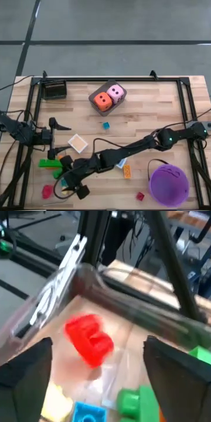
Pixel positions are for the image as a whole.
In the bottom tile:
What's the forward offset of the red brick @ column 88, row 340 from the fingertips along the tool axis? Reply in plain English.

The remaining forward travel before the fingers are even with the red brick @ column 88, row 340 is 11.0 cm.

